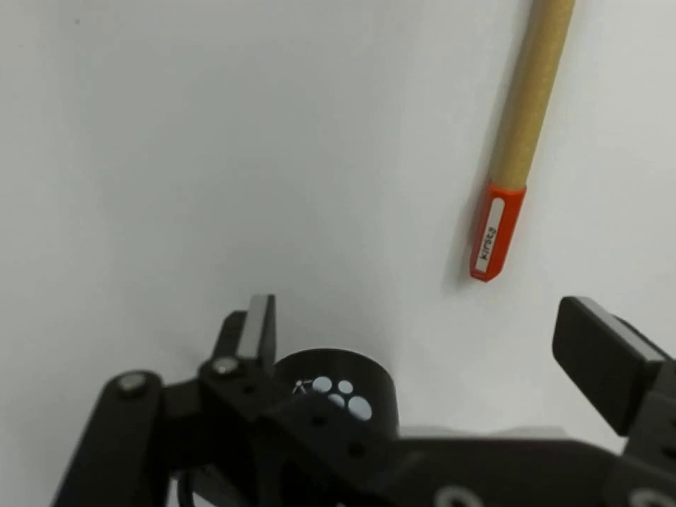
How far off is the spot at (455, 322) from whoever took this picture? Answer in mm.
282 mm

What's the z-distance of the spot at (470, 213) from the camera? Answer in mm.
239 mm

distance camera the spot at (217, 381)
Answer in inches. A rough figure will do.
4 in

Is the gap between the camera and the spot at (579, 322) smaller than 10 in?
yes

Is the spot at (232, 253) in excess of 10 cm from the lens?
yes

